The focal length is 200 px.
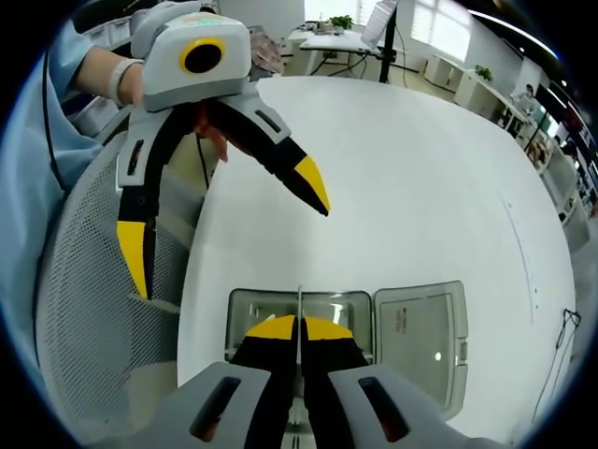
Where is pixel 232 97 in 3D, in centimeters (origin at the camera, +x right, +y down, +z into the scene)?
(-5.1, -9.9, 12.0)

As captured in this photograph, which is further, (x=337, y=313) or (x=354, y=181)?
(x=354, y=181)

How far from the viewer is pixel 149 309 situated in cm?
18.2

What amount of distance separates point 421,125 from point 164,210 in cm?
52.0

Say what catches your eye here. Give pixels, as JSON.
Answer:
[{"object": "clear divider", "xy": [299, 301]}]

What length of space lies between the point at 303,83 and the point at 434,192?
44.8 cm

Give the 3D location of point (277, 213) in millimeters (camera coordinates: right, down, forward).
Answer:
(-28, -18, 240)

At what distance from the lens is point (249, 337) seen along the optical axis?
3.04 inches

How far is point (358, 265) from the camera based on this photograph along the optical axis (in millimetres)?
205

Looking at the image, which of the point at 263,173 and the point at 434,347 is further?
the point at 263,173

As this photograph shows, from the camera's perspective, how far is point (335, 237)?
0.222 meters

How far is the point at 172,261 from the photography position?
0.720 ft

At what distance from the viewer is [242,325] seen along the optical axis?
0.568 ft

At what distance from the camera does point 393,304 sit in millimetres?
156

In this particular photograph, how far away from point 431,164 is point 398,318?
27.8 cm

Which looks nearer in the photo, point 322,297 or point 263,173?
point 322,297

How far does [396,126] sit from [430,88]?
3.853 meters

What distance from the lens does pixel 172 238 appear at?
0.220m
